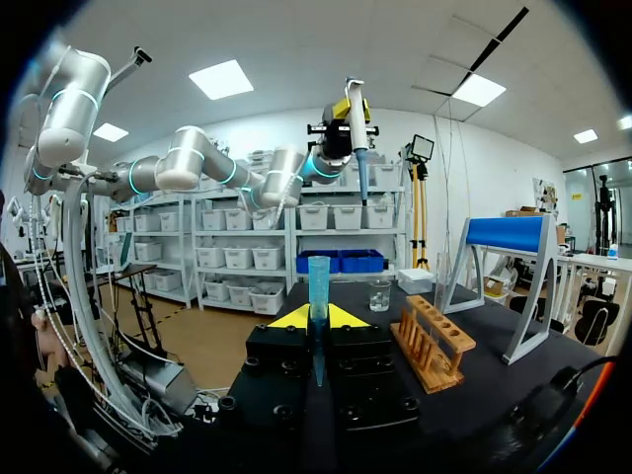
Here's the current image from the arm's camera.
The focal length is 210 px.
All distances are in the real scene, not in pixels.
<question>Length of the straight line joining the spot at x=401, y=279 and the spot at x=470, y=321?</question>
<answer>About 0.36 meters.</answer>
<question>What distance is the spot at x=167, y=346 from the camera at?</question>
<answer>It's about 1.23 meters away.</answer>
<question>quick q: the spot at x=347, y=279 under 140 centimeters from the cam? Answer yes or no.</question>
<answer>no</answer>
